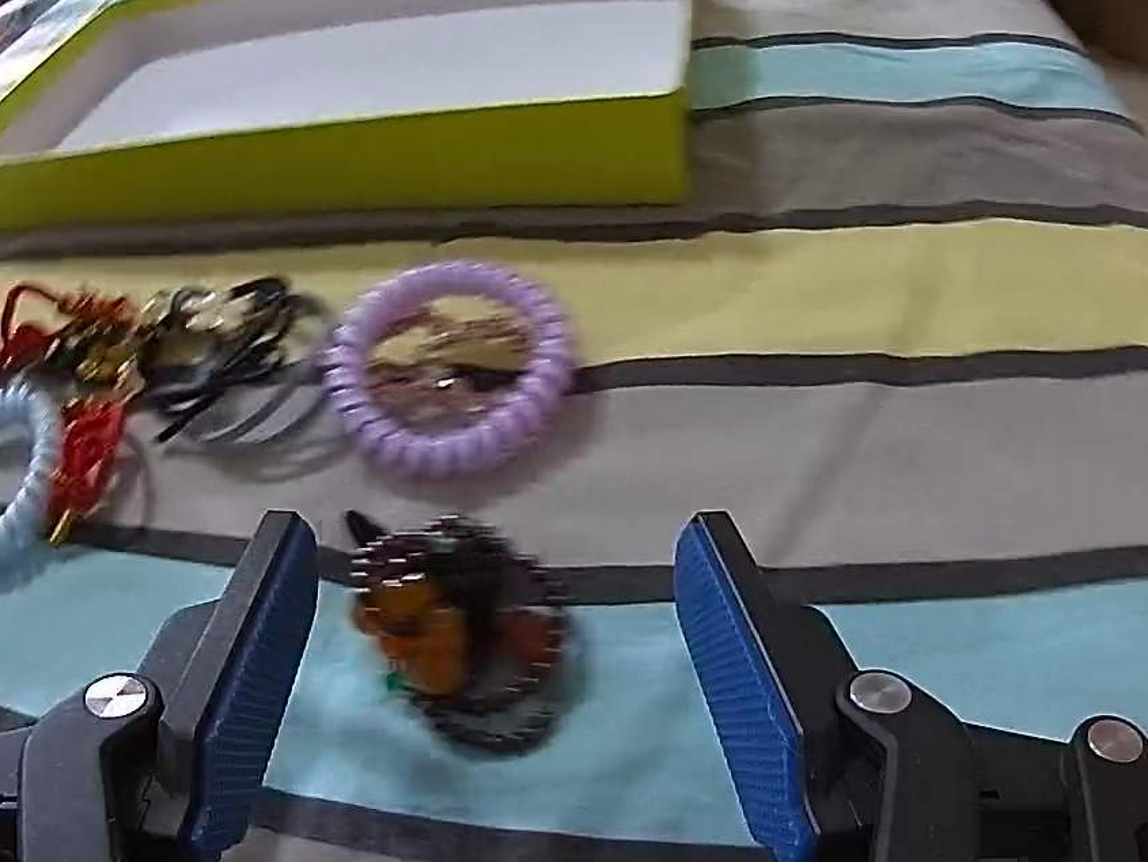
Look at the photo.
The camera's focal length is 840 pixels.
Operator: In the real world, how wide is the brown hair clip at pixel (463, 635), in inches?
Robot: 1.4 inches
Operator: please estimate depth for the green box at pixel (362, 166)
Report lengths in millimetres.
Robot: 230 millimetres
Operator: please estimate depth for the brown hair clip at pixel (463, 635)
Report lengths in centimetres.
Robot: 13.0 centimetres
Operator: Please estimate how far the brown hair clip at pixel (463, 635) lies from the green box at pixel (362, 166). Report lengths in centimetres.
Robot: 14.2 centimetres
